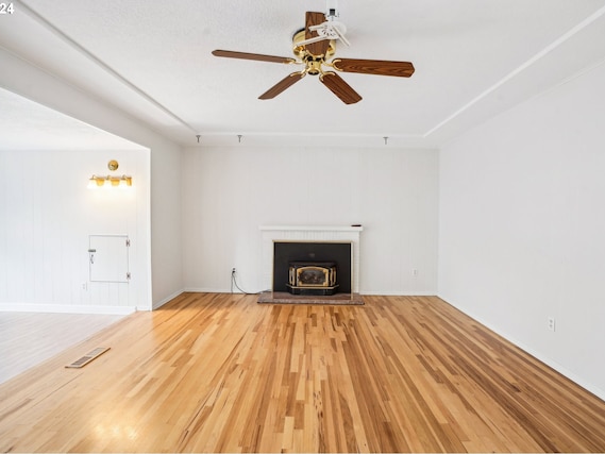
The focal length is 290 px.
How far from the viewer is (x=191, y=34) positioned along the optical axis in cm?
202

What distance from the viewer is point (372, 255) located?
513cm

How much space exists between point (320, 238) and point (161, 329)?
9.02 ft

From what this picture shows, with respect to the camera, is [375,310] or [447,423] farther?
[375,310]

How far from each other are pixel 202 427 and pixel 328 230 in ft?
11.6

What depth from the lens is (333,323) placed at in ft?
12.3

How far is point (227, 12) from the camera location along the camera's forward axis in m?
1.79

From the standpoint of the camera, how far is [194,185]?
17.1 feet

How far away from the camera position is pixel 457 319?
3895 mm

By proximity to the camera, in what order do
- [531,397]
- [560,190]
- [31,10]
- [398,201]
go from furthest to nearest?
[398,201], [560,190], [531,397], [31,10]

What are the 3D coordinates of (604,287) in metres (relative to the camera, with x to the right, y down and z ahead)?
(2.38, 0.48, 2.22)

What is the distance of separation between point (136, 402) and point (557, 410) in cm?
307

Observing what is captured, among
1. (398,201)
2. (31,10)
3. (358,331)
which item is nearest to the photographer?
(31,10)

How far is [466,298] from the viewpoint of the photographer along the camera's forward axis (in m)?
4.16

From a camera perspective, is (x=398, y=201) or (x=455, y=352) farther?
(x=398, y=201)

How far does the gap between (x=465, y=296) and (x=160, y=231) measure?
471 centimetres

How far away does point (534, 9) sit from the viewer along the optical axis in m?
1.72

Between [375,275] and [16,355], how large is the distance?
4784mm

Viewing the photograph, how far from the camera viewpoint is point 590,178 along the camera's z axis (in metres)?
2.34

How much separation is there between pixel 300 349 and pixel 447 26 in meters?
3.00

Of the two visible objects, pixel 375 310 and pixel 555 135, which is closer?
pixel 555 135

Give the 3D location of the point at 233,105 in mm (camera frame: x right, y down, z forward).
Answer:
(-786, -1387, 3301)

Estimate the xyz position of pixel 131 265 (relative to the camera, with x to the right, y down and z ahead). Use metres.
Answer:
(-2.56, 0.57, 4.34)
